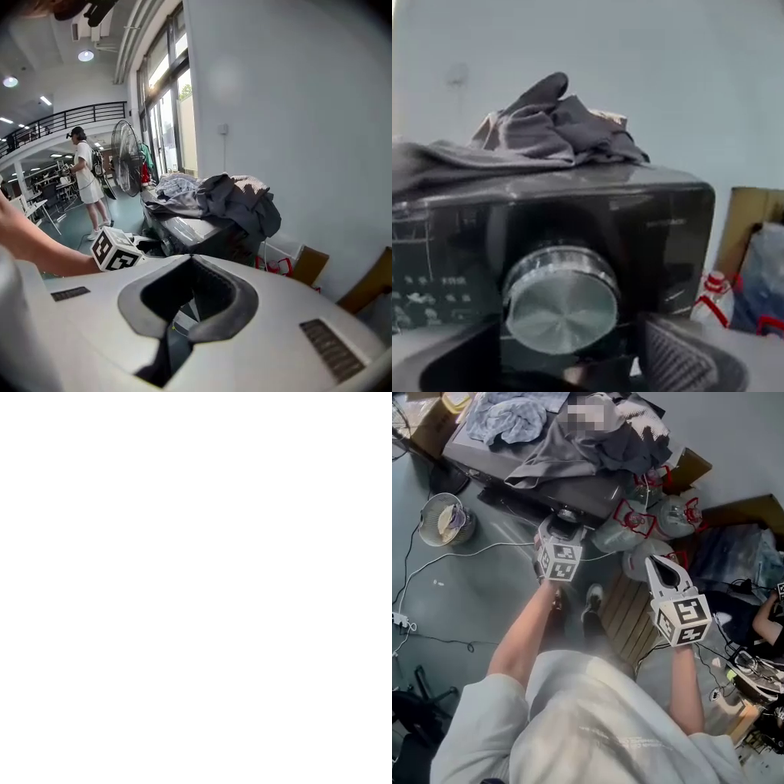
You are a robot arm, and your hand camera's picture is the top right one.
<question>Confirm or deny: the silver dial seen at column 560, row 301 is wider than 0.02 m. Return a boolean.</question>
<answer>True</answer>
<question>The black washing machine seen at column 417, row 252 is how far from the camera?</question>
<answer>0.084 m</answer>
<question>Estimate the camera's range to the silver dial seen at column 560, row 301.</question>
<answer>0.081 m</answer>
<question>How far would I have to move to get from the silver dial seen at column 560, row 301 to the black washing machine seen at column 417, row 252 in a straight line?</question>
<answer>0.075 m</answer>
